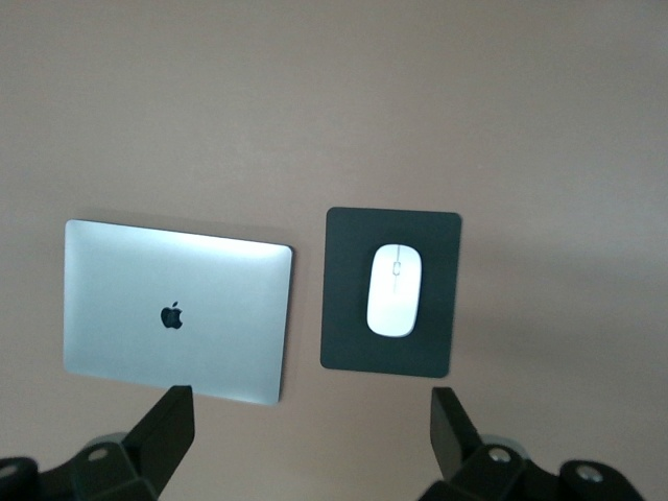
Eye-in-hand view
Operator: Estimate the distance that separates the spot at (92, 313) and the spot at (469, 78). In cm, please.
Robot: 57 cm
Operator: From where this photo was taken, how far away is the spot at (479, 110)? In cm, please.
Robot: 47 cm
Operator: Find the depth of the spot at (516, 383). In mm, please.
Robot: 505 mm
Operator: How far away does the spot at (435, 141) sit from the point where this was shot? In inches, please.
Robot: 19 in
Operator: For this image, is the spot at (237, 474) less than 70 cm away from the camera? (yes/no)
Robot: Yes
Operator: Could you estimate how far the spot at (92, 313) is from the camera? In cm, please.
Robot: 54 cm
